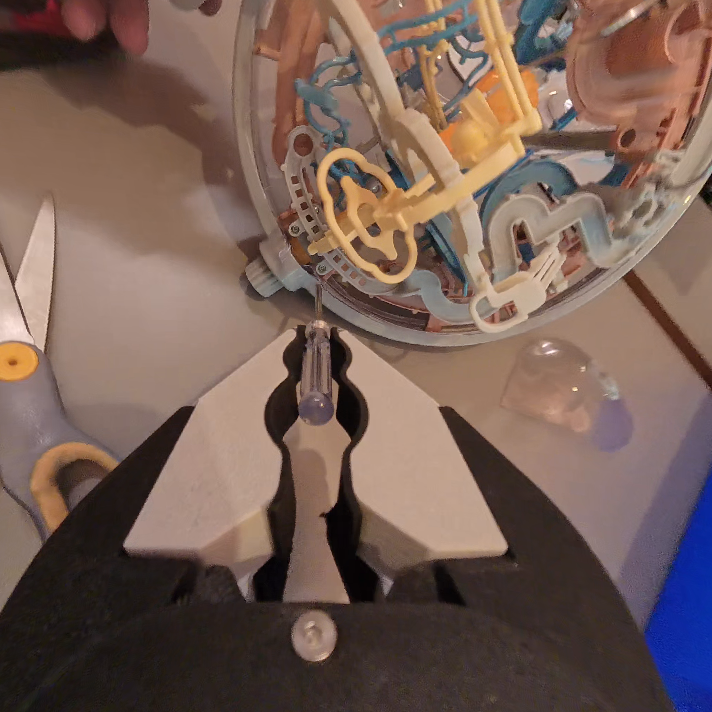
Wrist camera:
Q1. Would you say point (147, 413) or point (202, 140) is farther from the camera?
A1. point (202, 140)

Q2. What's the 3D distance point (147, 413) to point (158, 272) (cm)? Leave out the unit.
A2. 7.4

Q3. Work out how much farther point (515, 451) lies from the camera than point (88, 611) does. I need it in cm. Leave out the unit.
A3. 18.8

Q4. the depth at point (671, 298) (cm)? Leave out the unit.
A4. 34.5

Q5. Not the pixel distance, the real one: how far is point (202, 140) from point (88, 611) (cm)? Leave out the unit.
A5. 24.9

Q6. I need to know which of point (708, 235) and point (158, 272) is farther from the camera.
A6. point (708, 235)

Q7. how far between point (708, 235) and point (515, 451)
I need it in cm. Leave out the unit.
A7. 32.9

